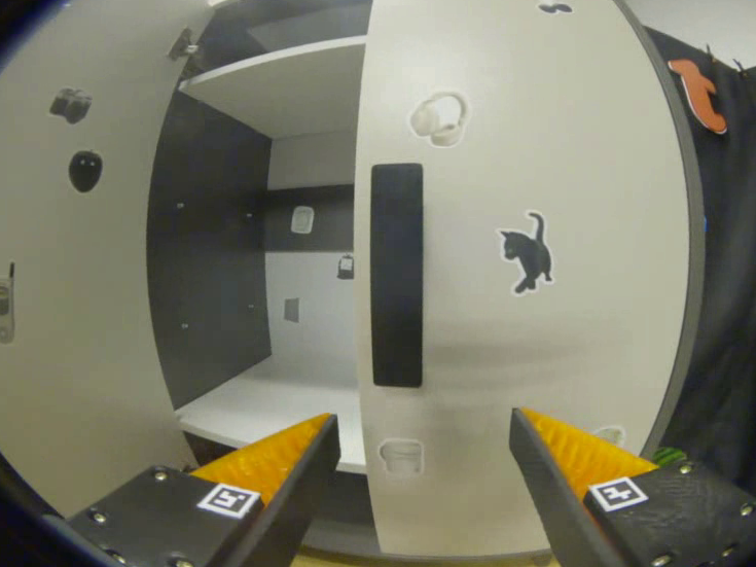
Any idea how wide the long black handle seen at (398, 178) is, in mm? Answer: 28 mm
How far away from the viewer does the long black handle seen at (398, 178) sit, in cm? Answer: About 16.9 cm.
